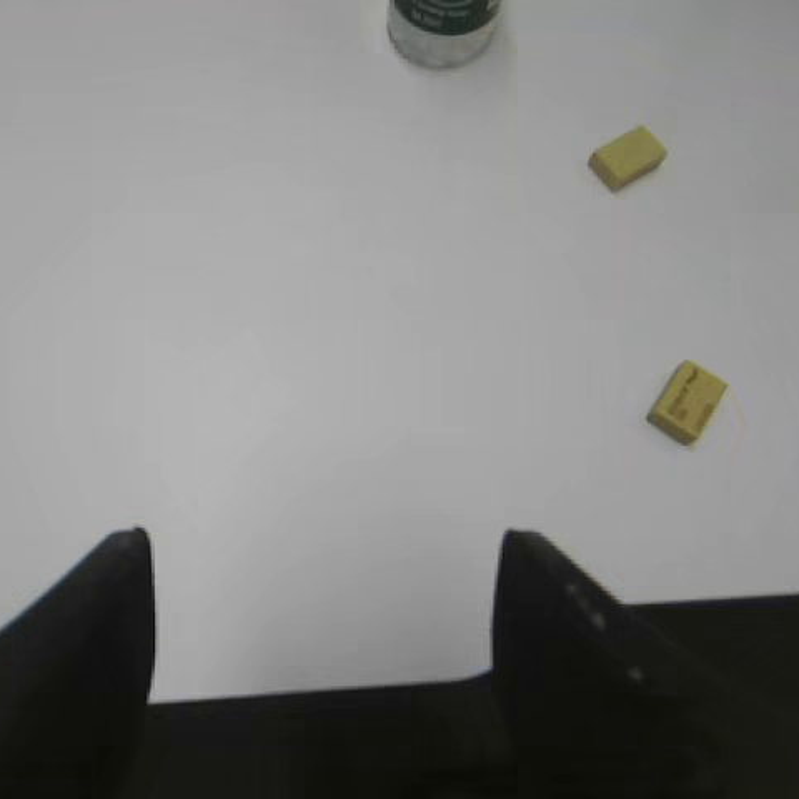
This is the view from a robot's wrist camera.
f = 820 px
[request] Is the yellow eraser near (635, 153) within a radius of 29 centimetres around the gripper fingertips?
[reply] No.
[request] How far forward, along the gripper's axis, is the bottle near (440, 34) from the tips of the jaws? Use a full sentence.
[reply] The along-axis distance from the fingertips to the bottle near (440, 34) works out to 14.0 inches.
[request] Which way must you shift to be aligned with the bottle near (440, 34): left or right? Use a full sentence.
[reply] Compared with the jaws, the bottle near (440, 34) is off to the right.
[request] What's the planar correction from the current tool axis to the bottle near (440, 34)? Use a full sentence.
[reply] Aligning the claw with the bottle near (440, 34) in the gripper frame takes 2.6 inches to the right and 3.2 inches up.
